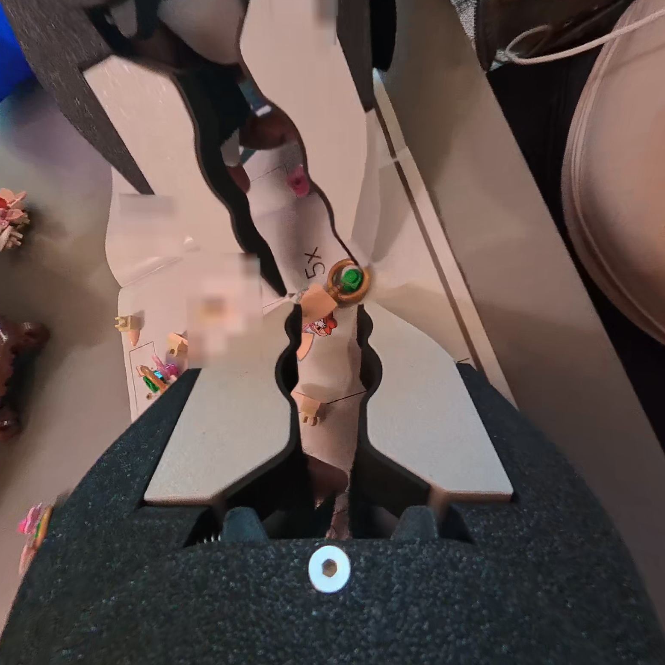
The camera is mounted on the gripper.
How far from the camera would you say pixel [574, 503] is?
6.2 cm
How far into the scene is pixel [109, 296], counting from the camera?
20.8 cm
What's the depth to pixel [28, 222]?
24.9 cm
